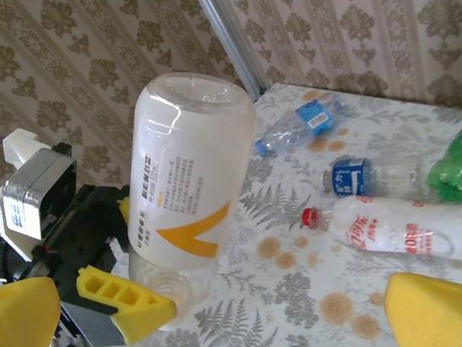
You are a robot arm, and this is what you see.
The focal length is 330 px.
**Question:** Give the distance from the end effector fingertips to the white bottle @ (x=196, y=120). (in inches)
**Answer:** The white bottle @ (x=196, y=120) is 3.3 in away.

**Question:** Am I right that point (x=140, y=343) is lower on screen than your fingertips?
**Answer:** Yes.

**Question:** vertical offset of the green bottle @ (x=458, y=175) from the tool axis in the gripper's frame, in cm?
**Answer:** Move the gripper 11.5 cm down.

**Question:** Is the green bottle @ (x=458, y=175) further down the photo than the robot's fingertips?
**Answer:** No.

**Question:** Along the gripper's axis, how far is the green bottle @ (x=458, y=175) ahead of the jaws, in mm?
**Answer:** 301 mm or so.

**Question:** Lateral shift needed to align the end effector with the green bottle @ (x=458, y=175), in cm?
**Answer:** Best guess: 30.9 cm right.

